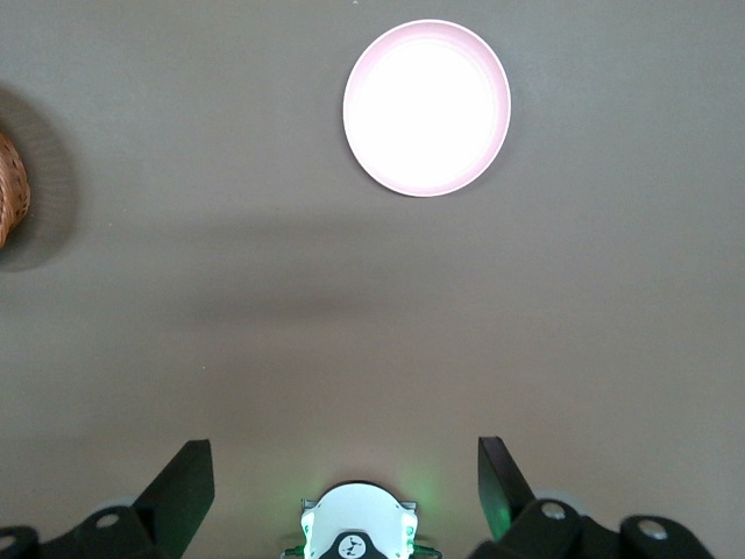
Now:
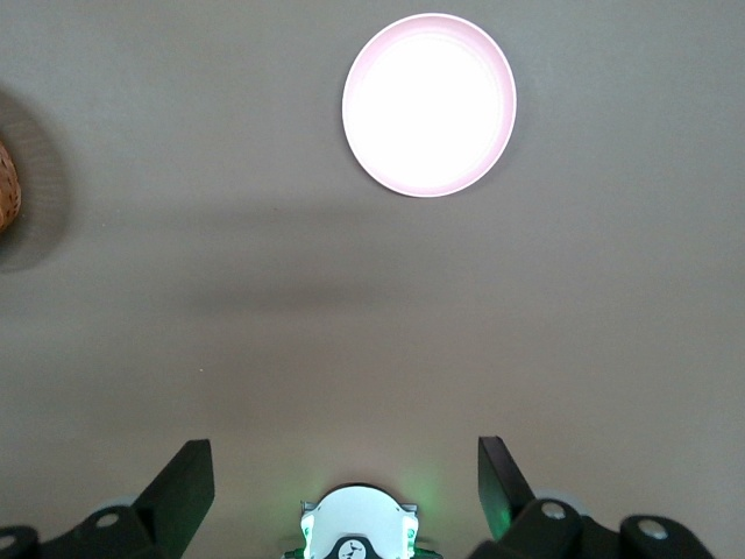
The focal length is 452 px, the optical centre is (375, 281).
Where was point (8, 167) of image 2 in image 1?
[18, 167]
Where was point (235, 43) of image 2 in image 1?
[240, 48]
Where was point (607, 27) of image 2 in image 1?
[597, 33]
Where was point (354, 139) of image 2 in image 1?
[354, 140]
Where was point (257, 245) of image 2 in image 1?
[260, 244]
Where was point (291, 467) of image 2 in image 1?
[291, 465]
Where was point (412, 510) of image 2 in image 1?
[411, 508]
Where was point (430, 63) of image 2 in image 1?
[427, 67]
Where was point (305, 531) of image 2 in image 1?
[305, 529]
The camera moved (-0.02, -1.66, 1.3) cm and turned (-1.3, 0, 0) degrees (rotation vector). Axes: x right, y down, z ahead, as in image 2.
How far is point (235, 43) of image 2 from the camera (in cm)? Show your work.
In image 1: (240, 48)
Lens distortion: small
Without the rotation = (240, 48) rotated by (1.3, 0, 0) degrees = (238, 35)
Disparity in y = 35 − 43 = -8 px, too small to triangulate
Depth by eye ≈ 51.6 cm
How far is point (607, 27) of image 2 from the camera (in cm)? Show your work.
In image 1: (597, 33)
Lens distortion: small
Without the rotation = (597, 33) rotated by (1.3, 0, 0) degrees = (600, 19)
Disparity in y = 19 − 27 = -8 px, too small to triangulate
Depth by eye ≈ 49.5 cm
